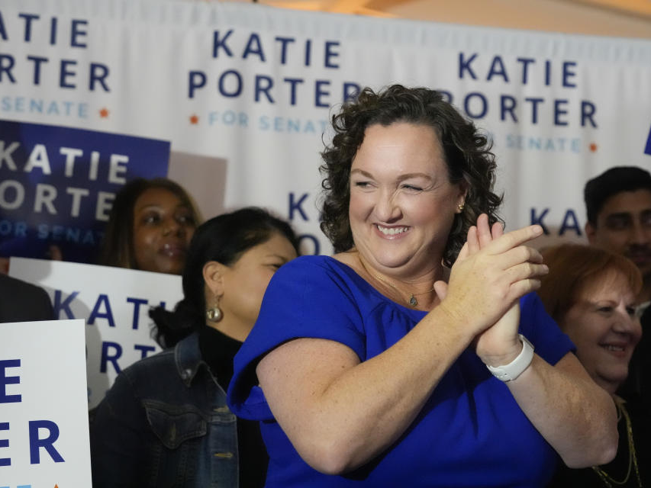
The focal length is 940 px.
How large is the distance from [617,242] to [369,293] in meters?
2.35

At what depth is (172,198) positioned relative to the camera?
3531mm

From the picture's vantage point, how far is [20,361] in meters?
1.96

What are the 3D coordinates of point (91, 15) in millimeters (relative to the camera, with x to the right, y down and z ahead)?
(-894, -873, 3563)

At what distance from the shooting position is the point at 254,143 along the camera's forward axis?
367cm

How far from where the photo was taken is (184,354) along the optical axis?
287 centimetres

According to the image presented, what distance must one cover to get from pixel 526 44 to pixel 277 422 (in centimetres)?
264

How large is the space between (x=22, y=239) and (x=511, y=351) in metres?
2.28

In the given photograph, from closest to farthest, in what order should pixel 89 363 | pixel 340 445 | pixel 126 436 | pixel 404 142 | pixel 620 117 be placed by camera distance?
pixel 340 445 < pixel 404 142 < pixel 126 436 < pixel 89 363 < pixel 620 117

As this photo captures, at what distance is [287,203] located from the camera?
12.1ft

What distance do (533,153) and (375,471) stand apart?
8.38 ft

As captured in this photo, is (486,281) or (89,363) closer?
(486,281)

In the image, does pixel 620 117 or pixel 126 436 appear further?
pixel 620 117

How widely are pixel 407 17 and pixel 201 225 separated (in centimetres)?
192

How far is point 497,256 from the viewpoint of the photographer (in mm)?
1553

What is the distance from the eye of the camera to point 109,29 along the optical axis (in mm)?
3580

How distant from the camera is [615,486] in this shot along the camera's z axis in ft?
7.66

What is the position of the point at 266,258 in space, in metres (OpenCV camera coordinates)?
(-0.19, 0.05, 3.08)

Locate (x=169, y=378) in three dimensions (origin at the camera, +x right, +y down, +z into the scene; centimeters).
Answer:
(-47, 40, 281)

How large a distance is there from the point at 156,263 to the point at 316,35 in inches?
43.4

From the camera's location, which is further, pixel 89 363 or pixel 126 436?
pixel 89 363

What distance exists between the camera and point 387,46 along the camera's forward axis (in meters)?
3.79

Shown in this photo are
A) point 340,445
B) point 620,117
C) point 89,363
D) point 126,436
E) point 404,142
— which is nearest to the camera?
point 340,445
